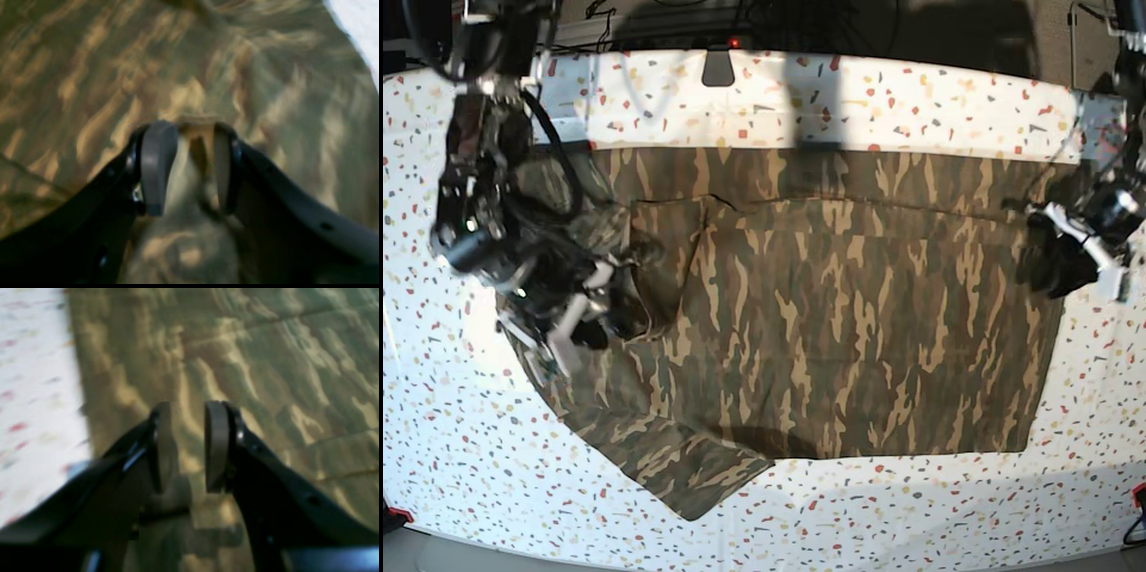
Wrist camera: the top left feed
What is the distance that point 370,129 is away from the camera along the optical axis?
0.23 m

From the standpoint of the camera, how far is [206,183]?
221 millimetres

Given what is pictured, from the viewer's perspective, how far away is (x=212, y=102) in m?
0.24

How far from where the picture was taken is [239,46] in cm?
26.5

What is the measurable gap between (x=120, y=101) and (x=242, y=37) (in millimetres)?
169

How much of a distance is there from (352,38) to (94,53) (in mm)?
319

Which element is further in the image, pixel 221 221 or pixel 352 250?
pixel 221 221

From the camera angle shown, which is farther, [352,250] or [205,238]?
[205,238]

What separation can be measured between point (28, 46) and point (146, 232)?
265 mm

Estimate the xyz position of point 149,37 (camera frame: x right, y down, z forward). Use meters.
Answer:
(-0.050, -0.132, 0.271)

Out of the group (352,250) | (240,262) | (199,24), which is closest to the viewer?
(352,250)

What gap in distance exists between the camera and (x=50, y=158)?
23.0cm

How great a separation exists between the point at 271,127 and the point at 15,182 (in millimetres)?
273

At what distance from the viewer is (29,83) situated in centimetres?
25.1

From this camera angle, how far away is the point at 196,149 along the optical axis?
0.23 meters

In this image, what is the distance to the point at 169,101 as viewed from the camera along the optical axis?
24.6cm

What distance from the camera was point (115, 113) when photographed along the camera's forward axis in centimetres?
24.4

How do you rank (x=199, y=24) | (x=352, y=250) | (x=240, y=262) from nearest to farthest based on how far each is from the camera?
1. (x=352, y=250)
2. (x=240, y=262)
3. (x=199, y=24)

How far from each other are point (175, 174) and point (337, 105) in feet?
0.63

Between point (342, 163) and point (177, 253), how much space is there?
18.4 centimetres

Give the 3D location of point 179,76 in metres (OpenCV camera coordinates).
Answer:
(-0.013, -0.077, 0.255)

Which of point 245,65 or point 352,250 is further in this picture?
point 245,65

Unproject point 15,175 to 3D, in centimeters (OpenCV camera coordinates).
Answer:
(-18.2, 3.5, 22.3)
